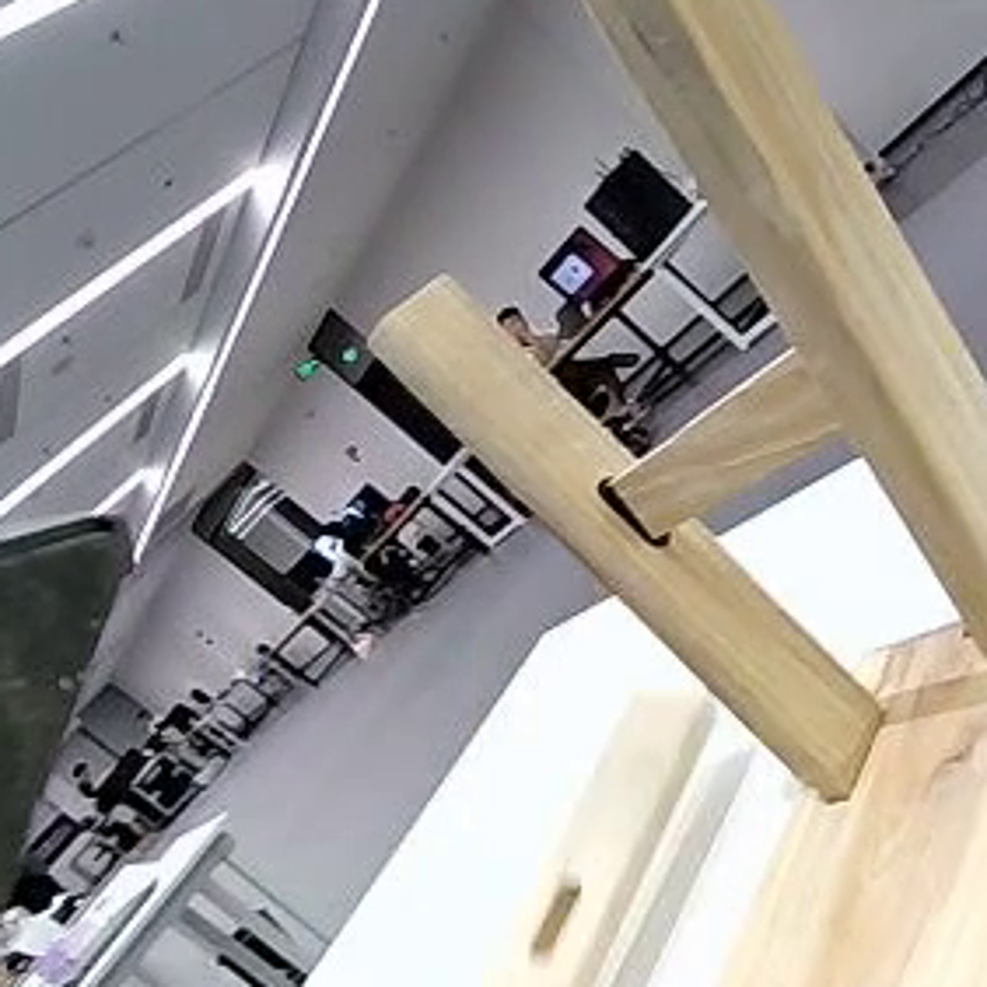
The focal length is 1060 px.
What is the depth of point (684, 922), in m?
0.395
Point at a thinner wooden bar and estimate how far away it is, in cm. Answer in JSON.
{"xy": [687, 15], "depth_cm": 21.7}
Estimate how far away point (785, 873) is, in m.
0.334
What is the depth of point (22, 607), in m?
0.075
